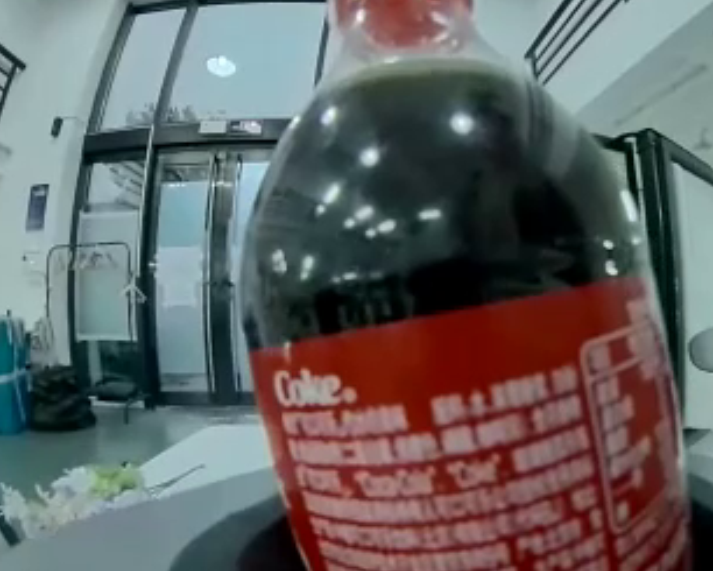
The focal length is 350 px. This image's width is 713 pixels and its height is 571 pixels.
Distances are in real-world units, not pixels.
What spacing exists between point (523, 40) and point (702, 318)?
4278 millimetres

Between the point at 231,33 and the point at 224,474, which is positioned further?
the point at 231,33

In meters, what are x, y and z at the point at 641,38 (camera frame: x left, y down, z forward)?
(-1.685, -1.709, 1.493)

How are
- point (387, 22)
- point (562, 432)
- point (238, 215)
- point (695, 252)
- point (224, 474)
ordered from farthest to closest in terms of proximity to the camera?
point (238, 215), point (224, 474), point (695, 252), point (387, 22), point (562, 432)

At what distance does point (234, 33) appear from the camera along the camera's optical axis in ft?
11.87

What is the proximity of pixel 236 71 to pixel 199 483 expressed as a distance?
4.09 m

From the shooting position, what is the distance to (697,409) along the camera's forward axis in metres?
0.31

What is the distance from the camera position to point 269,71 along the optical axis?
3.58 meters

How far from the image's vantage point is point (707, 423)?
1.028 feet

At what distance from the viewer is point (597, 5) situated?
1.96 metres

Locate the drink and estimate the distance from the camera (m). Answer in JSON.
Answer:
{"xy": [462, 399], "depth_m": 0.047}

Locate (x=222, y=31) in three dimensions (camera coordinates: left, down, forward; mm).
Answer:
(1679, -2709, 3620)

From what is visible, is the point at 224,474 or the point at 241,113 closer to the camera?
the point at 224,474

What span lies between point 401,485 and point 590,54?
3391mm

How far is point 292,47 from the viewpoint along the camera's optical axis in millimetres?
3599

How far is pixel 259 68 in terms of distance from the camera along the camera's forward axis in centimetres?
358.7

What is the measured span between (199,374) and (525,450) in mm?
3869

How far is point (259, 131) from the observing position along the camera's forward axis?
11.071 feet
